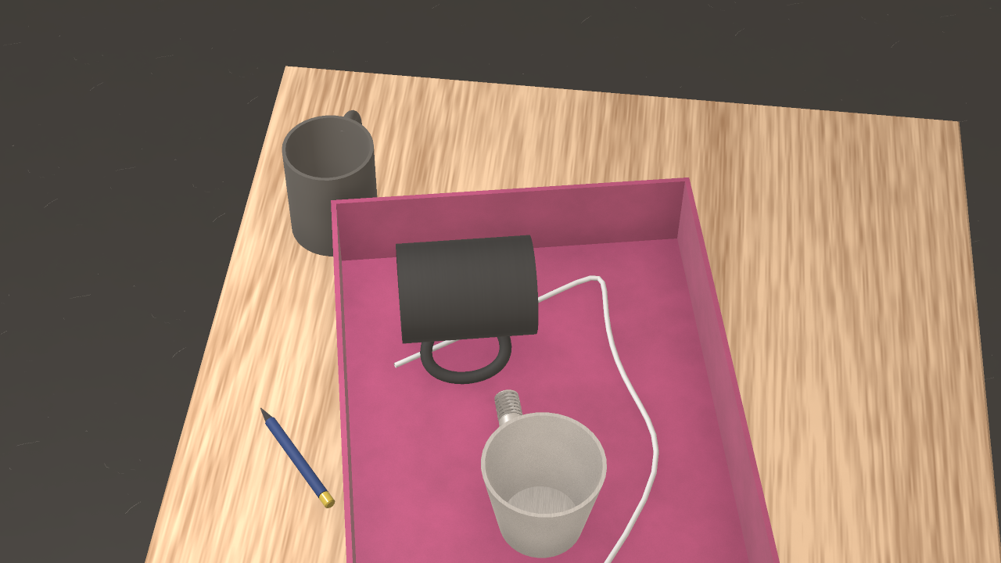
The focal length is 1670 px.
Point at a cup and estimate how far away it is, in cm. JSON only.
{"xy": [543, 481], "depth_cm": 127.5}
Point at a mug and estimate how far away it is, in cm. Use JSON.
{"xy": [326, 158], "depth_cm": 144.8}
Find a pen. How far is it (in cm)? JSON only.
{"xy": [298, 460], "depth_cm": 129.0}
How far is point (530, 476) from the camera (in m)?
1.271
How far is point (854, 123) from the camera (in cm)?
154.9
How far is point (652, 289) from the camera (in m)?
1.413
